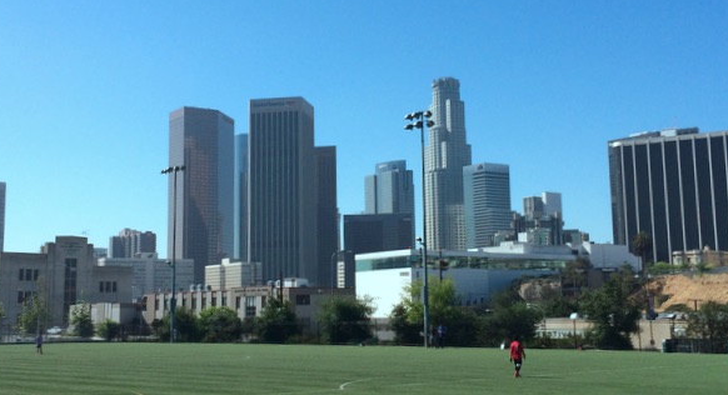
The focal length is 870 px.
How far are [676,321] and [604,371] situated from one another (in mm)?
33246

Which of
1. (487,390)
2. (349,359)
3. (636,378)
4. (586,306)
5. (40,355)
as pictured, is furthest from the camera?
(586,306)

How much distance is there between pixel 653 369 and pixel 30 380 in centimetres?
2686

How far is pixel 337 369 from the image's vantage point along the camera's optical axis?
1620 inches

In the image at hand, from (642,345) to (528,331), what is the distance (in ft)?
29.8

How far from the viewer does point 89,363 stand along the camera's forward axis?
48675 mm

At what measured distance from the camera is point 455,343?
79856 millimetres

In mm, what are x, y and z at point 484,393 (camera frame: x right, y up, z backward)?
(3758, -6112, -27497)

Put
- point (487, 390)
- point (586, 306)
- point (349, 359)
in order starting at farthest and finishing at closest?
point (586, 306), point (349, 359), point (487, 390)

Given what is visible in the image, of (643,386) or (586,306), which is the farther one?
(586,306)

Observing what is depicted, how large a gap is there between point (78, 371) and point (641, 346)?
46.9m

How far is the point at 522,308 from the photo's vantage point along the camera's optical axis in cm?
7620

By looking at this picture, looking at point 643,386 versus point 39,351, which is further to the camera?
point 39,351

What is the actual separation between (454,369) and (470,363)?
5739mm

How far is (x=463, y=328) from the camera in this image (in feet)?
264

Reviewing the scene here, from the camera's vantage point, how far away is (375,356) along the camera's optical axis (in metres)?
55.3

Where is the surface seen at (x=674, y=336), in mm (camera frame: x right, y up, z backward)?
(22692, -10190, -64778)

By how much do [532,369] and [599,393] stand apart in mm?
12628

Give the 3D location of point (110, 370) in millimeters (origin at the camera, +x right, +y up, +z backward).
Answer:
(-11883, -8132, -40639)

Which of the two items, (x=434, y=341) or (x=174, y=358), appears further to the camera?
(x=434, y=341)

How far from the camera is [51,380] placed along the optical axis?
3471 cm

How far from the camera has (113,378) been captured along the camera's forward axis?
35.3 metres

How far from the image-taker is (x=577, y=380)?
32.7m
